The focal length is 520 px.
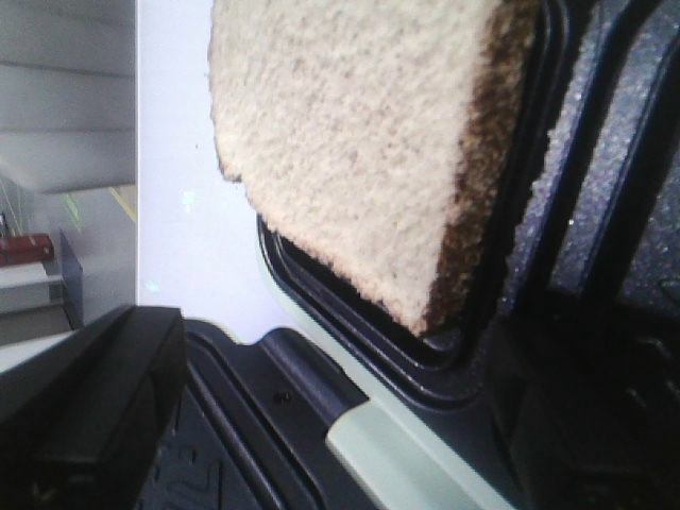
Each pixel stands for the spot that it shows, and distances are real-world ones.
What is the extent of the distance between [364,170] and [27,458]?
0.352 feet

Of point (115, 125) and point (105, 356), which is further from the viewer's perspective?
point (115, 125)

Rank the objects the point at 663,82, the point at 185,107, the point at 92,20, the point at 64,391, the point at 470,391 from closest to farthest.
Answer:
the point at 64,391
the point at 663,82
the point at 470,391
the point at 185,107
the point at 92,20

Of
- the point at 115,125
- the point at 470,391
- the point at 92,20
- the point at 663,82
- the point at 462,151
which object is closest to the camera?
the point at 663,82

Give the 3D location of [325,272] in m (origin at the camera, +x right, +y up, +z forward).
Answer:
(-0.006, -0.016, 0.197)

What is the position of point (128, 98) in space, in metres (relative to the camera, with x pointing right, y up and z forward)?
(-0.479, 0.299, 1.180)

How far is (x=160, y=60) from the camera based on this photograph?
45.7cm

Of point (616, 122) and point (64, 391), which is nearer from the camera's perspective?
point (64, 391)

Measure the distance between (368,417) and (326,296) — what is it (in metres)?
0.046

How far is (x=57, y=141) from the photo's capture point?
1.105 m

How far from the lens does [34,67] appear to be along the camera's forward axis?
3.551 ft

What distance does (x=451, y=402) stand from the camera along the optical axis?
152 mm

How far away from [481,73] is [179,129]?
1.206 feet

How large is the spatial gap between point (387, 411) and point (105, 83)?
117.9 centimetres

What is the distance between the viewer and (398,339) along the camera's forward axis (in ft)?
0.550

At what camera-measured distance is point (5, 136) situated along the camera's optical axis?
106.9cm

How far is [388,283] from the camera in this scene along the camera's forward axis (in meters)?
0.150

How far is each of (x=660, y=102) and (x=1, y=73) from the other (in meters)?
1.249

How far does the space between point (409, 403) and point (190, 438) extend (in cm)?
7.1

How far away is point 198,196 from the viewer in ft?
1.396

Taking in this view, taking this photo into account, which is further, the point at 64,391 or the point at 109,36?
the point at 109,36

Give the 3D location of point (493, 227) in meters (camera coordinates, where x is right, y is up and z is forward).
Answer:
(0.039, 0.001, 0.134)

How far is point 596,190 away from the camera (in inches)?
4.46
